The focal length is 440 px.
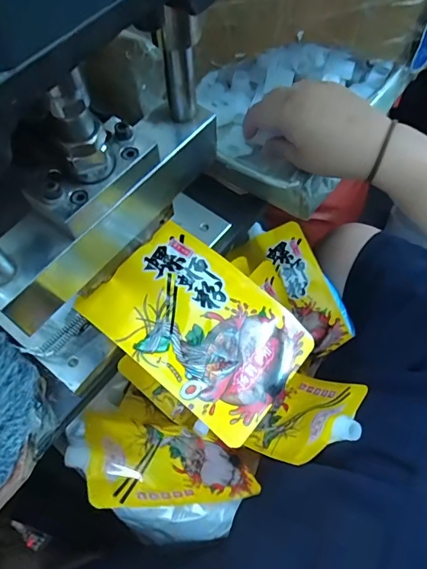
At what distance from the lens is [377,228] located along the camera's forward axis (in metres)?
0.636

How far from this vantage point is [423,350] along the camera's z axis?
0.452 meters

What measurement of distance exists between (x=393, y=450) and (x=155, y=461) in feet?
0.787

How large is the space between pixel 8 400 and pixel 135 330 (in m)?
0.126

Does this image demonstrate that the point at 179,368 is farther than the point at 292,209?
No

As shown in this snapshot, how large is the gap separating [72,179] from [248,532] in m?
0.359

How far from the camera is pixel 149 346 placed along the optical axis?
34.0cm

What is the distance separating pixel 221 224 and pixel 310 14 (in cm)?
20.7

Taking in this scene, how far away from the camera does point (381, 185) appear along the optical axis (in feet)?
1.307

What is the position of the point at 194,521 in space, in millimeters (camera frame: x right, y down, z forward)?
(-20, 250, 464)

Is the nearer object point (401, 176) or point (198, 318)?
point (198, 318)

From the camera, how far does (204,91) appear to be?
0.485 metres

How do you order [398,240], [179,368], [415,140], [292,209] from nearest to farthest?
[179,368], [415,140], [292,209], [398,240]

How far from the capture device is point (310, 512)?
0.379 m

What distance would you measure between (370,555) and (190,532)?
0.224m

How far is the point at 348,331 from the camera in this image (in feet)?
1.834

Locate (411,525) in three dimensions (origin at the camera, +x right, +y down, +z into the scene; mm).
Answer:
(131, 159, 290)

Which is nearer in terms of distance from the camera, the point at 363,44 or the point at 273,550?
the point at 273,550

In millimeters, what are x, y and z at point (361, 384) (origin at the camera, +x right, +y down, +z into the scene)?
(157, 106, 465)

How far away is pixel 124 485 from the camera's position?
1.362ft

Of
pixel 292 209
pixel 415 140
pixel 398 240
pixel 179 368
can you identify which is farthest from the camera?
pixel 398 240

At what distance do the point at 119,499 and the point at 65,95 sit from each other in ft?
1.115

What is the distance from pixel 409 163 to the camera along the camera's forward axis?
387 mm
